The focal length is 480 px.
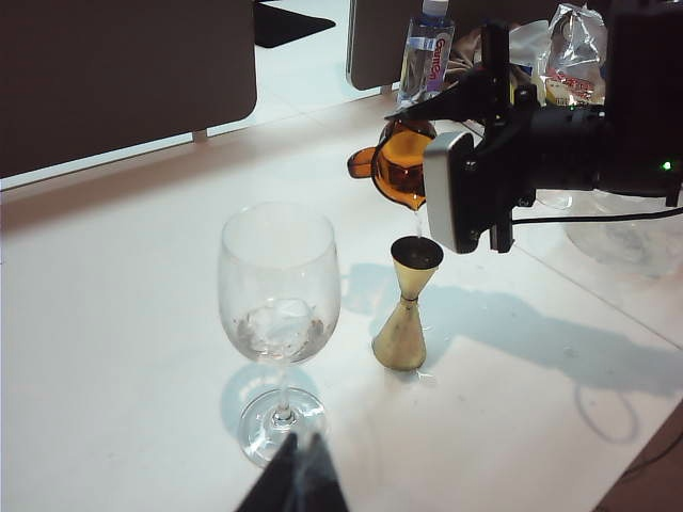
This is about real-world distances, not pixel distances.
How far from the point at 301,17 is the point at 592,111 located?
120.2 cm

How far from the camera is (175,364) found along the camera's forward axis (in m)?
0.445

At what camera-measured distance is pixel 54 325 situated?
18.48 inches

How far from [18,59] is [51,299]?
0.279 metres

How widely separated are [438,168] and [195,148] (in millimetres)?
566

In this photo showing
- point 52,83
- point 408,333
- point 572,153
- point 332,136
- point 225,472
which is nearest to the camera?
point 572,153

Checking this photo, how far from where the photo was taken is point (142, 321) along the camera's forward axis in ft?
1.576

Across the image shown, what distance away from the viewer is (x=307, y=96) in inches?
37.02

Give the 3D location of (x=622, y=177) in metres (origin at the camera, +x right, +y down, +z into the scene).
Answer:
(0.173, -0.051, 0.310)

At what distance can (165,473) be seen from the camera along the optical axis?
0.368 m

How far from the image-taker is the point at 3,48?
1.737 feet

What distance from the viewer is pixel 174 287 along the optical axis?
51.9cm

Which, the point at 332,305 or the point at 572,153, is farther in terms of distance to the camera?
the point at 572,153

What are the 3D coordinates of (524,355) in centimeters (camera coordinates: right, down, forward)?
(17.2, 9.7, 48.0)

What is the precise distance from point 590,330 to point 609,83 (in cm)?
29.9

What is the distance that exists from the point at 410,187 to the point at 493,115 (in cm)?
8.1

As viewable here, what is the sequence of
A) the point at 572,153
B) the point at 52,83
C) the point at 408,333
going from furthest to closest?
the point at 52,83, the point at 408,333, the point at 572,153

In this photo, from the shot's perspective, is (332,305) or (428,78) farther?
(428,78)

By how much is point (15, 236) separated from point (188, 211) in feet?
0.634

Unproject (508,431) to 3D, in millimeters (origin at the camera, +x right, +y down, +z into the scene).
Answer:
(134, 149, 415)

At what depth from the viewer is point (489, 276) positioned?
0.568 meters

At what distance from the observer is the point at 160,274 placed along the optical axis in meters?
0.534

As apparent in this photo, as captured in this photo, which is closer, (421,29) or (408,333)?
(408,333)
